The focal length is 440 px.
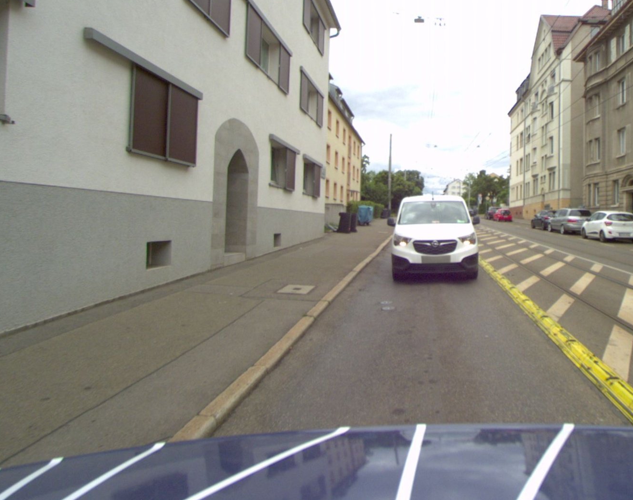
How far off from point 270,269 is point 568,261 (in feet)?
27.6

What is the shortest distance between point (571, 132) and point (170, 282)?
36597mm

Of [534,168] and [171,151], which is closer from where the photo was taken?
[171,151]

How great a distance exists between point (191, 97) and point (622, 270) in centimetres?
1069

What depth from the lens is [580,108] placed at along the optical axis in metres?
32.9

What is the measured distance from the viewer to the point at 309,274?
10185 millimetres

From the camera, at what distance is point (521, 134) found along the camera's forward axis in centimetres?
4960

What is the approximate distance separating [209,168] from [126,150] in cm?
245

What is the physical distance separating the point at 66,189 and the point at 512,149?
192 feet

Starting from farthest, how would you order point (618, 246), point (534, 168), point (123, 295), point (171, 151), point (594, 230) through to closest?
point (534, 168), point (594, 230), point (618, 246), point (171, 151), point (123, 295)

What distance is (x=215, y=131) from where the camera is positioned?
927cm

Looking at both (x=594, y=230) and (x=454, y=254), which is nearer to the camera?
(x=454, y=254)

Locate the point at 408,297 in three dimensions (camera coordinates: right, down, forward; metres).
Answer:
(1.71, 0.85, 7.81)

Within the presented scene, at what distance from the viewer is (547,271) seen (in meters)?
9.98

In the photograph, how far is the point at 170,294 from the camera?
8083 mm

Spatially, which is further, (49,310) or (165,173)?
(165,173)

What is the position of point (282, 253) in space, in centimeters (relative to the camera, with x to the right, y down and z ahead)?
(-82, 5, 1360)

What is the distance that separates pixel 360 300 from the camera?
7787mm

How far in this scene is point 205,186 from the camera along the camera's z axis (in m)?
9.08

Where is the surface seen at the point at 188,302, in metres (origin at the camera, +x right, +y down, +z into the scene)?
(-1.83, 0.77, 7.55)

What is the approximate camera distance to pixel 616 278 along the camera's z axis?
8.69 meters

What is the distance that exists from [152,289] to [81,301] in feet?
4.59

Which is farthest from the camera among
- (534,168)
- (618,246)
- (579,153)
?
(534,168)
